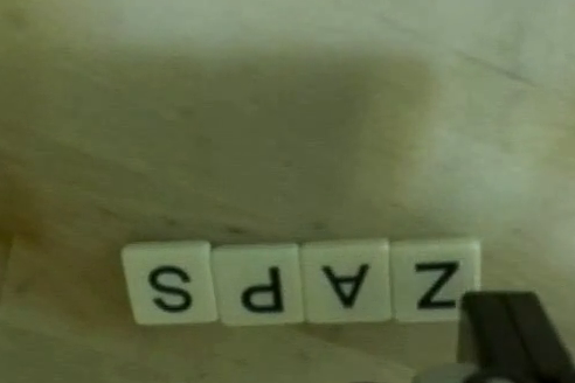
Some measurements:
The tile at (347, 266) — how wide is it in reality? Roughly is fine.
roughly 2 cm
